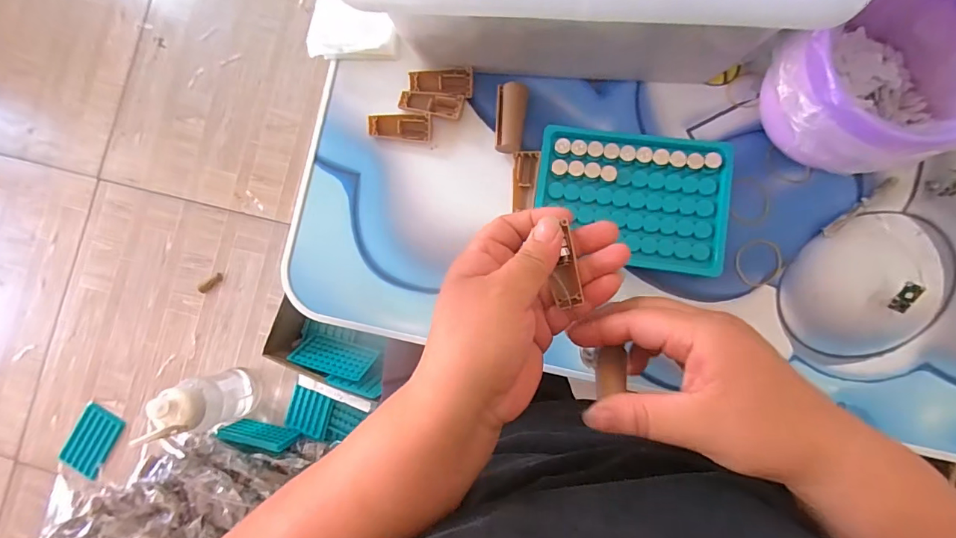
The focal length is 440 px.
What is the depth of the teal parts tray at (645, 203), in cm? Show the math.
Edge pixels: (536, 189), (729, 211)
True size ≈ 13.8 cm
Size in the image = √((729 - 536)² + (211 - 189)²) = 194 px
Depth = focal length × true size / size in the image = 440 × 13.8 / 194 = 31.3 cm
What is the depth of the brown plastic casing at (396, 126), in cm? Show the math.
Edge pixels: (367, 124), (432, 129)
True size ≈ 5.0 cm
Size in the image = √((432 - 367)² + (129 - 124)²) = 65 px
Depth = focal length × true size / size in the image = 440 × 5.0 / 65 = 33.8 cm
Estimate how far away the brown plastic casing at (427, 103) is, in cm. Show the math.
Edge pixels: (399, 98), (463, 109)
True size ≈ 5.0 cm
Size in the image = √((463 - 399)² + (109 - 98)²) = 65 px
Depth = focal length × true size / size in the image = 440 × 5.0 / 65 = 33.8 cm
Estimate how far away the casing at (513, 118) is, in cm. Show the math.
Edge pixels: (514, 81), (508, 154)
True size ≈ 5.4 cm
Size in the image = √((514 - 508)² + (154 - 81)²) = 73 px
Depth = focal length × true size / size in the image = 440 × 5.4 / 73 = 32.5 cm
